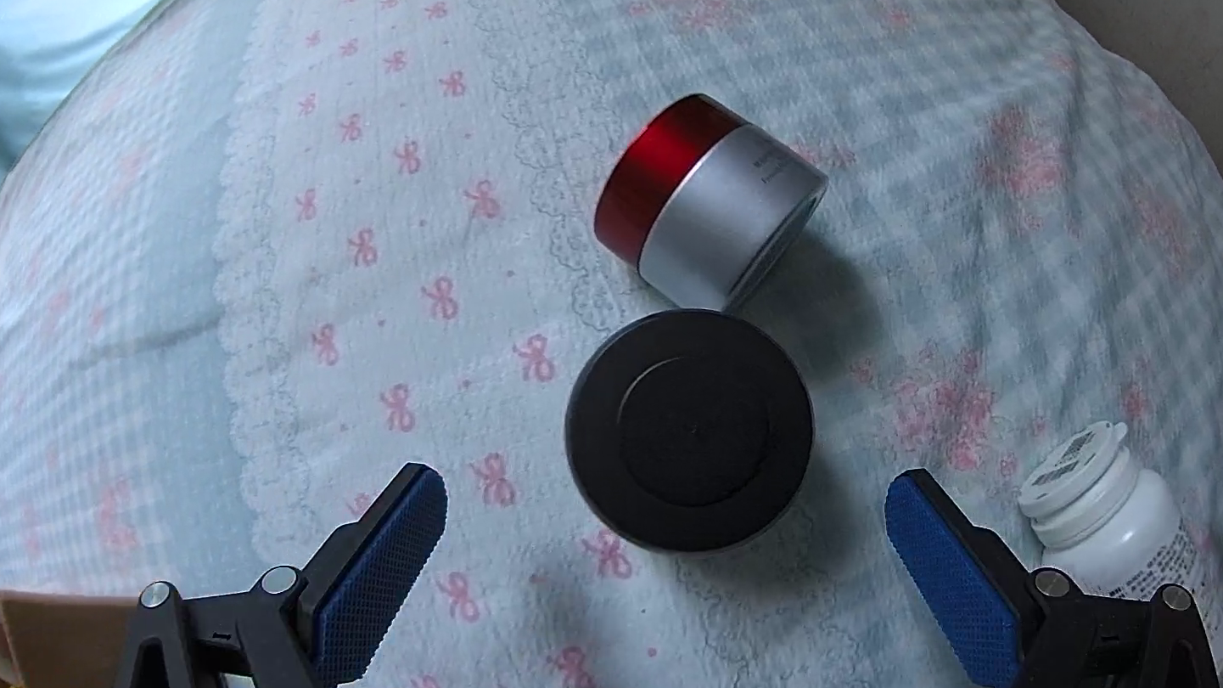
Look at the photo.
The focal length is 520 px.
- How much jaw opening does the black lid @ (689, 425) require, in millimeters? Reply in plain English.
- A gripper closing on the black lid @ (689, 425) needs an opening of about 50 millimeters.
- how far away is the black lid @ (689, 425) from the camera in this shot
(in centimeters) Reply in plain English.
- In camera coordinates, the black lid @ (689, 425) has a depth of 10.0 centimeters.
